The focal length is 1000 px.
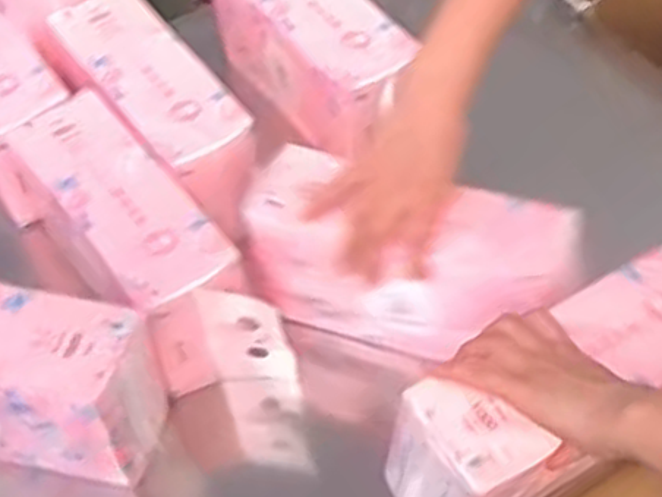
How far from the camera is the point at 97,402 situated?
0.709m

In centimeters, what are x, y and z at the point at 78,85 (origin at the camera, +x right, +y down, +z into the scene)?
(-22.7, -14.6, 92.3)

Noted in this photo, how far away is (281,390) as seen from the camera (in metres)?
0.859

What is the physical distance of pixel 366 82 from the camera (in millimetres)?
906

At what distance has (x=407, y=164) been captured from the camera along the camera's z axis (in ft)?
2.524

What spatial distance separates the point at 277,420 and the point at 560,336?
1.048 ft

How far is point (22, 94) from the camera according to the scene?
2.997 ft

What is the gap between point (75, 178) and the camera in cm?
83.8

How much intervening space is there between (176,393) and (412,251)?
0.773ft

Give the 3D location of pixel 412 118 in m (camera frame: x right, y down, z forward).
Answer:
(0.062, -0.098, 0.763)

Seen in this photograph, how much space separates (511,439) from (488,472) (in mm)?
33

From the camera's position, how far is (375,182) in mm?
774

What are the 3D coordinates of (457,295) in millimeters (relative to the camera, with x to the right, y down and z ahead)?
(99, 37, 774)

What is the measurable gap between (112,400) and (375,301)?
223 mm

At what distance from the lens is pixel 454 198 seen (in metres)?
0.788

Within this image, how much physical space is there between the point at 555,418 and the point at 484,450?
0.069 metres

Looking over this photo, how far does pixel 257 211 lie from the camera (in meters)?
0.804
